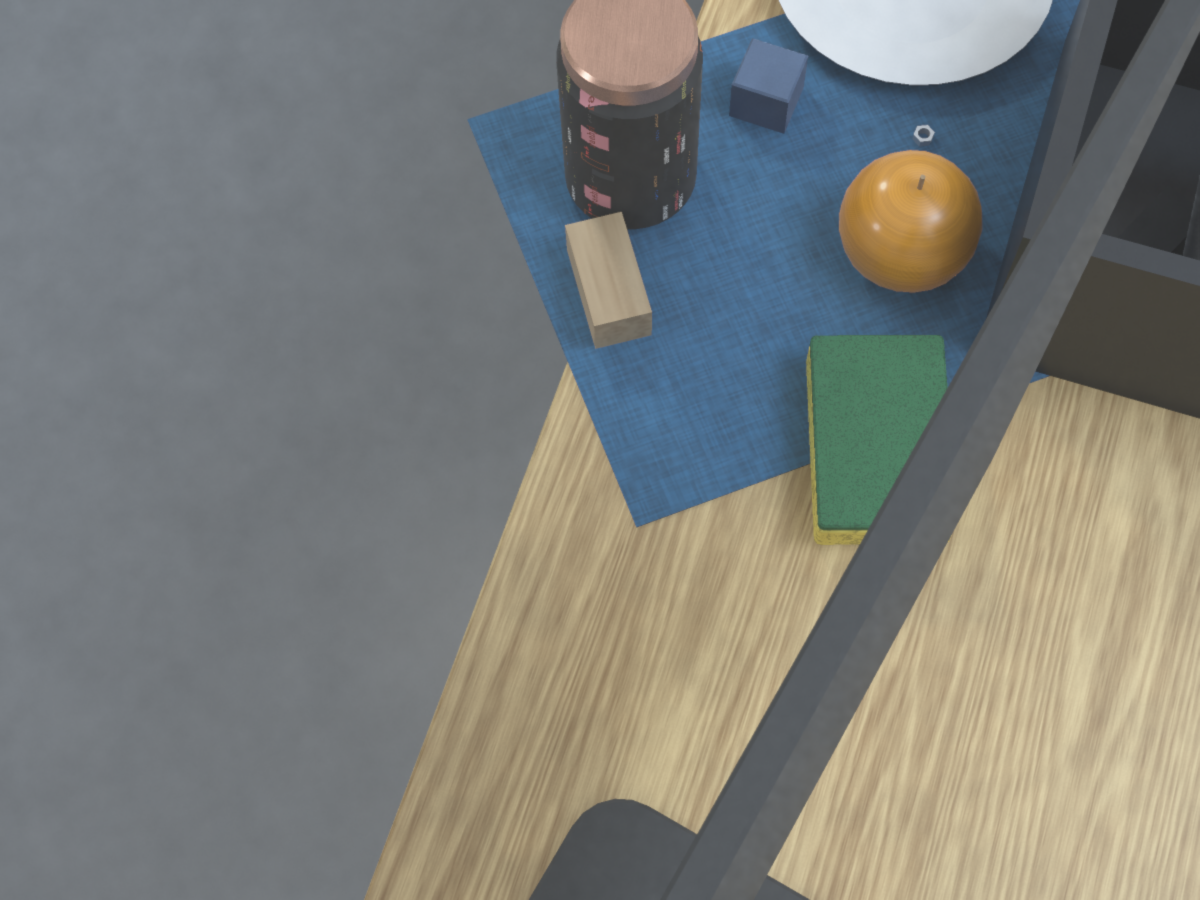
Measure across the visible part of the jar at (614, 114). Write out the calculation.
Physical size ≈ 6.7 cm
Edges: (560, 114), (699, 114)
Size in the image = 699 − 560 = 139 px
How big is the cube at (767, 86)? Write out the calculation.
Physical size ≈ 4.2 cm
Edges: (755, 124), (780, 47)
Size in the image = √((780 − 755)² + (124 − 47)²) = 81 px
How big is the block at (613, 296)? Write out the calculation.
Physical size ≈ 6.4 cm
Edges: (591, 219), (626, 340)
Size in the image = √((626 − 591)² + (340 − 219)²) = 126 px
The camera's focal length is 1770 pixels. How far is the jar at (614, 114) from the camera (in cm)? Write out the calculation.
Distance = focal length × physical size / size in the image = 1770 × 6.7 / 139 = 85.3 cm
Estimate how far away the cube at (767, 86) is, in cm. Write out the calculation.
Distance = focal length × physical size / size in the image = 1770 × 4.2 / 81 = 91.8 cm
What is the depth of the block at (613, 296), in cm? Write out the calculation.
Distance = focal length × physical size / size in the image = 1770 × 6.4 / 126 = 89.9 cm
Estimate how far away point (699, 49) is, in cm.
83.6
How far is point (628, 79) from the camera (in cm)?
80.8
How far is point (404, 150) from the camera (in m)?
1.928
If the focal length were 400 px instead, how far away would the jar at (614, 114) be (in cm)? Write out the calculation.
Distance = focal length × physical size / size in the image = 400 × 6.7 / 139 = 19.3 cm
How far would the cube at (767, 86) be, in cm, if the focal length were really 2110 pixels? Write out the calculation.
Distance = focal length × physical size / size in the image = 2110 × 4.2 / 81 = 109.4 cm
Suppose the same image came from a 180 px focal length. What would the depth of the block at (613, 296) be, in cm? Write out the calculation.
Distance = focal length × physical size / size in the image = 180 × 6.4 / 126 = 9.1 cm
